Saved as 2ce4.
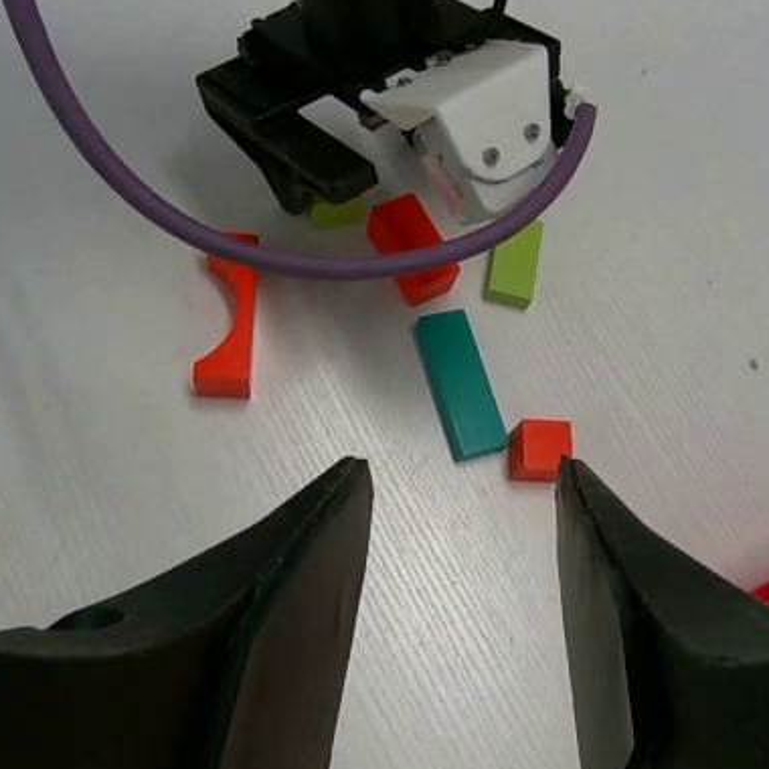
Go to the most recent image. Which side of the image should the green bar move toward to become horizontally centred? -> left
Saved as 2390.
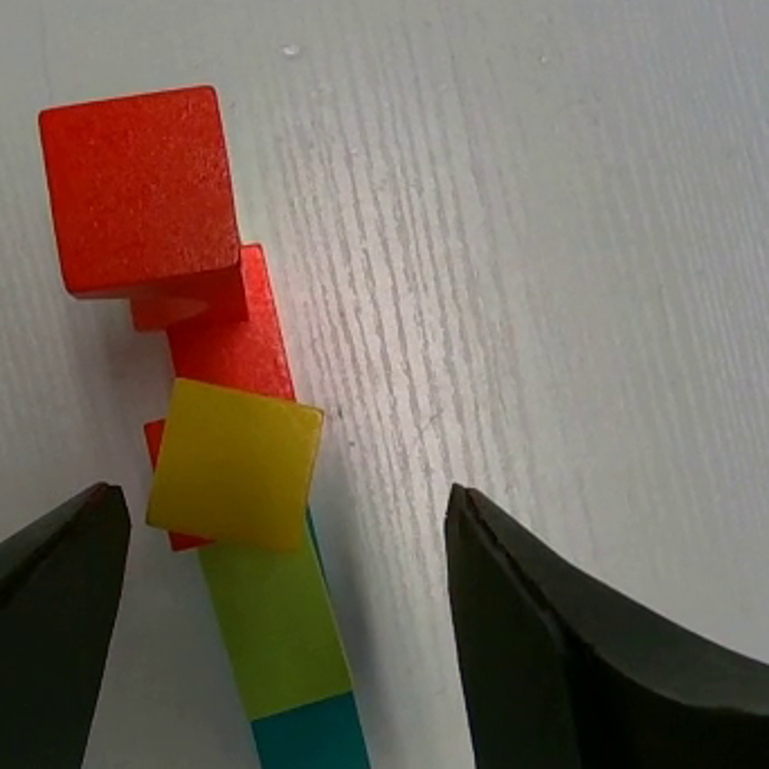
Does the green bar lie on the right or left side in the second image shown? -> left
